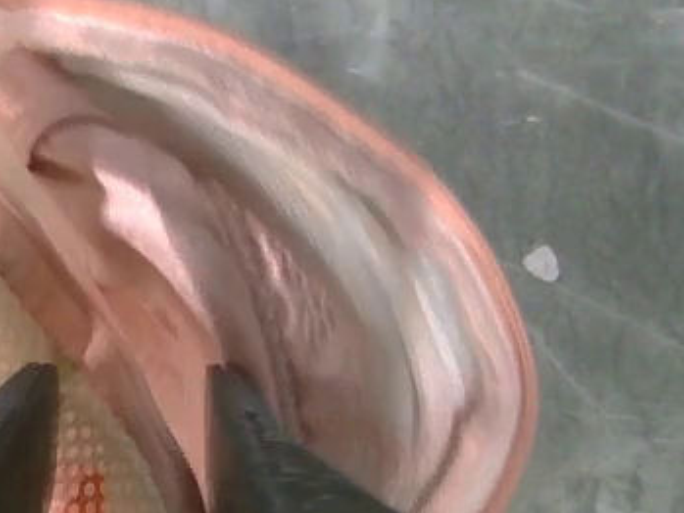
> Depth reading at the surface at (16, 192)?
In this image, the depth of the surface at (16, 192) is roughly 0.132 m.
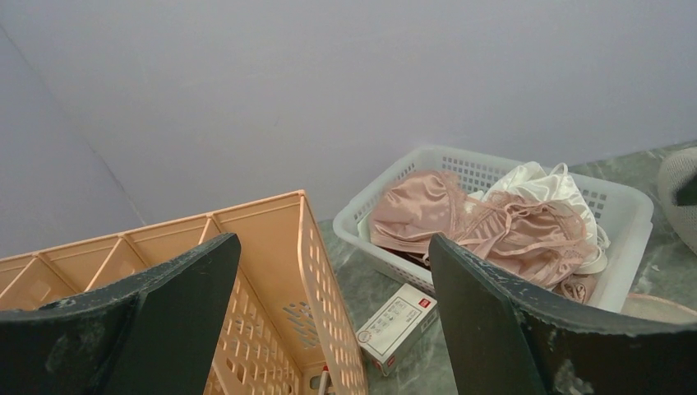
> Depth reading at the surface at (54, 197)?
In this image, the depth of the surface at (54, 197) is roughly 0.502 m.
